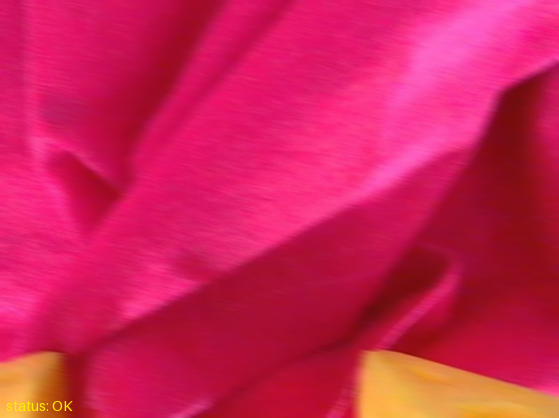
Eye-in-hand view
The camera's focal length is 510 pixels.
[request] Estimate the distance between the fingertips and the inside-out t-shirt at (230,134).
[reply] About 4.5 centimeters.
